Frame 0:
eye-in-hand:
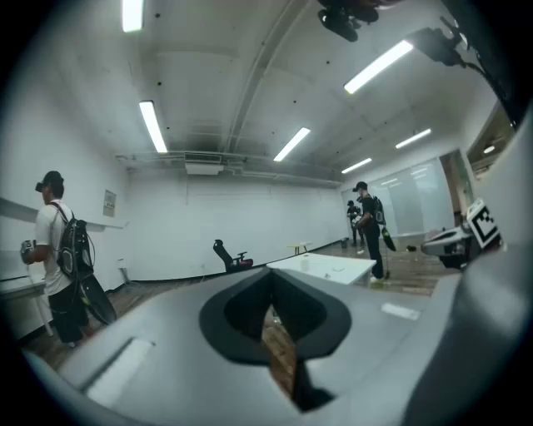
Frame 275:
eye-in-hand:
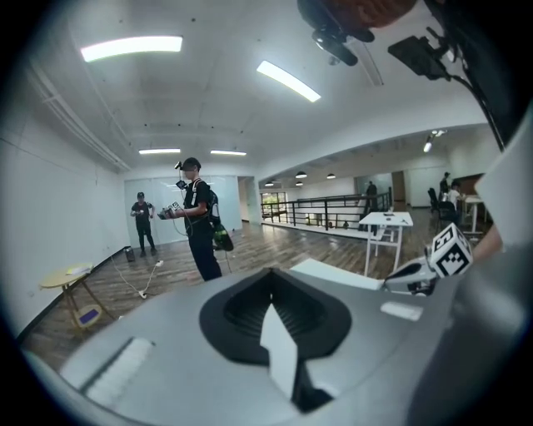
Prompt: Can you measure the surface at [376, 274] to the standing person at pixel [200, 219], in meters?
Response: 2.2 metres.

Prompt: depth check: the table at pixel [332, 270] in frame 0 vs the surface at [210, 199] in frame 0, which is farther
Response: The surface at [210, 199] in frame 0.

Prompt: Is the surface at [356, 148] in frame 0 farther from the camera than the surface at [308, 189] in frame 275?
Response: Nope.

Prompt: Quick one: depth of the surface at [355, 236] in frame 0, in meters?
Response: 3.8 metres.

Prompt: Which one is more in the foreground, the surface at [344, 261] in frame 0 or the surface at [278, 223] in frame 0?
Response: The surface at [344, 261] in frame 0.

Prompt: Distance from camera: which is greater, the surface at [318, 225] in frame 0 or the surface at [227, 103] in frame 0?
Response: The surface at [318, 225] in frame 0.

